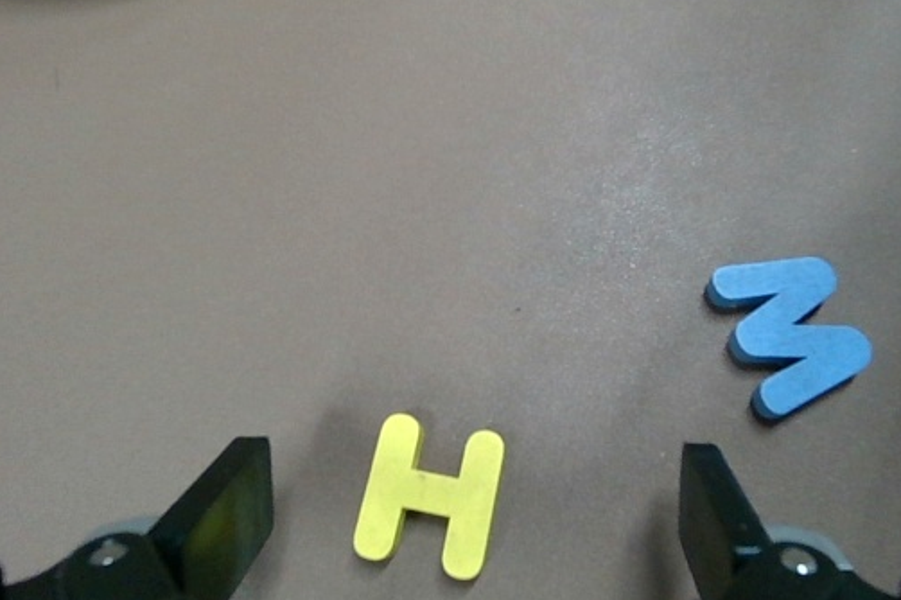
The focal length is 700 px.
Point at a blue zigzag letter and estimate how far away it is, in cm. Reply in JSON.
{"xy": [785, 291], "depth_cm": 17.6}
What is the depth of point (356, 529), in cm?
16.0
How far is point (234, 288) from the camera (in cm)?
18.4
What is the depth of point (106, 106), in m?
0.207
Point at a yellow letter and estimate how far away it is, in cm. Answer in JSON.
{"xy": [401, 489], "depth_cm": 15.8}
